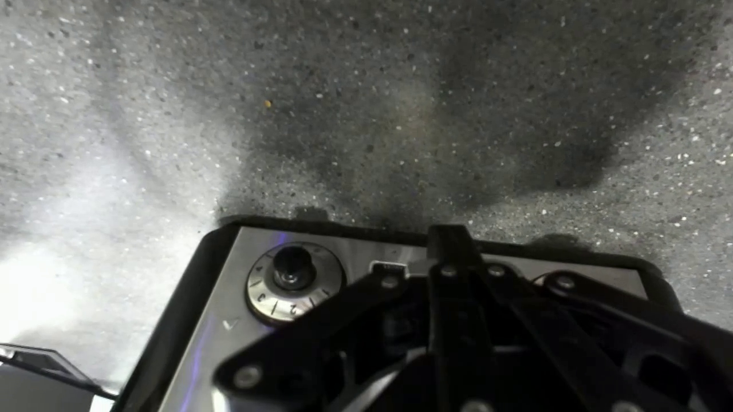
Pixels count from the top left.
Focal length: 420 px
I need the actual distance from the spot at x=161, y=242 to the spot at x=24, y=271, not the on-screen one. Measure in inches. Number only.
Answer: 6
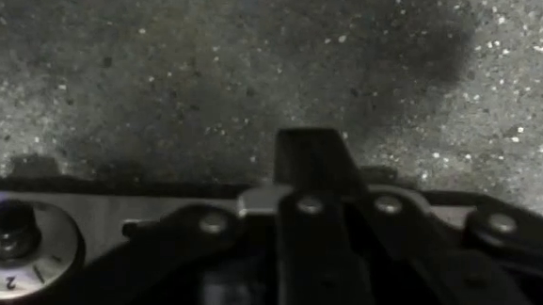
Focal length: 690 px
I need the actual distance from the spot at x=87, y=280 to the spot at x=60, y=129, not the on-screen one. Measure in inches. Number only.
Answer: 7
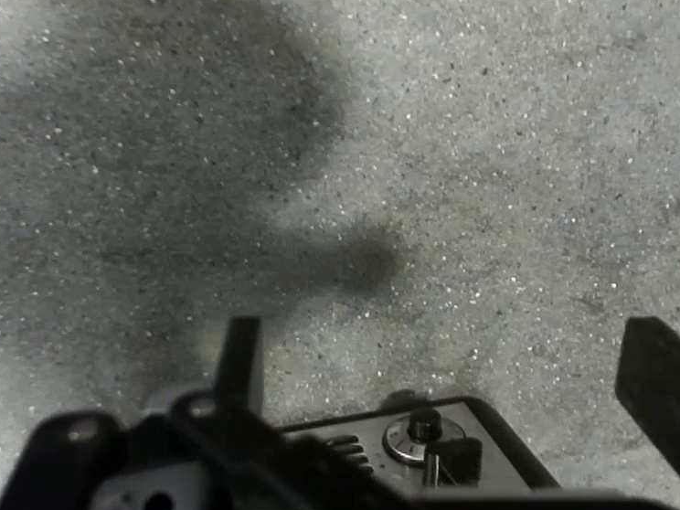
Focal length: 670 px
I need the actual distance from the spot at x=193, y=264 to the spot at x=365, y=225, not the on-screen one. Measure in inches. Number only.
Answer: 4
